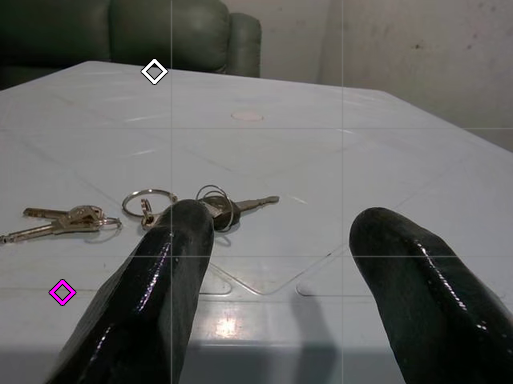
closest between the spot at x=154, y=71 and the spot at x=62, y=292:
The spot at x=62, y=292
